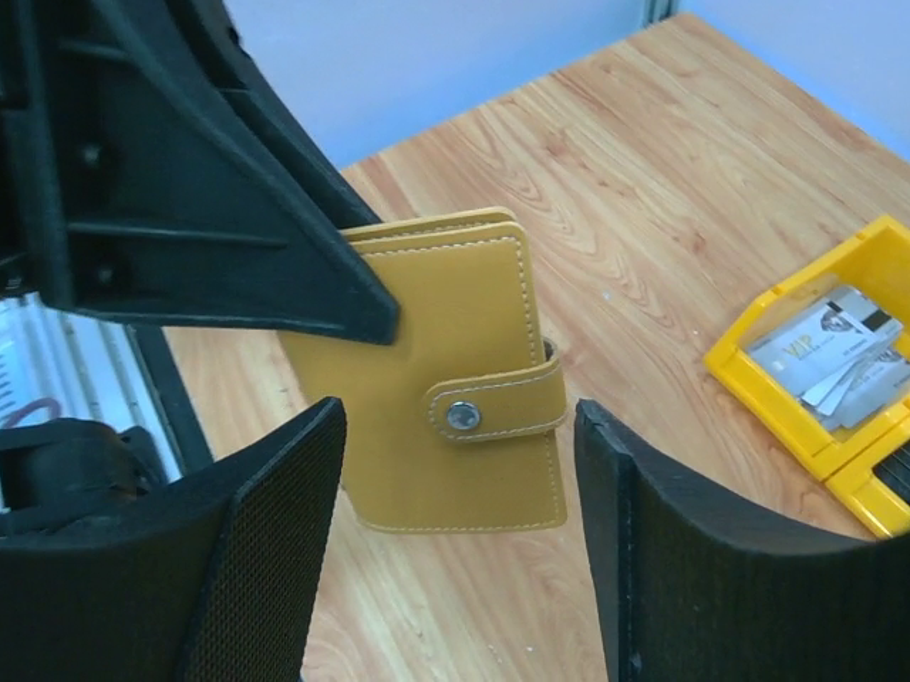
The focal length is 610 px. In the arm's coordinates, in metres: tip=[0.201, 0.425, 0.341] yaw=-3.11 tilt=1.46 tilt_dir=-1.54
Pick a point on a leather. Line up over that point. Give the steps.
Leather: pixel (437, 479)
Where the gripper would land: (472, 489)
Error right in the image ≈ -0.011 m
Error up in the image ≈ 0.003 m
Image right, in the arm's axes = (cos(yaw), sin(yaw)) = (cos(-3.11), sin(-3.11)) = (-1.000, -0.032)
Image up, in the arm's axes = (-sin(yaw), cos(yaw)) = (0.032, -1.000)
Move = error right × image right + error up × image up = -0.011 × (-1.000, -0.032) + 0.003 × (0.032, -1.000) = (0.011, -0.003) m
Target = tip + move = (0.201, 0.425) + (0.011, -0.003) = (0.212, 0.422) m
Distance to move = √(0.011² + (-0.003)²) = 0.011 m
Lined up already (within 0.02 m)? 0.011 < 0.02, so yes
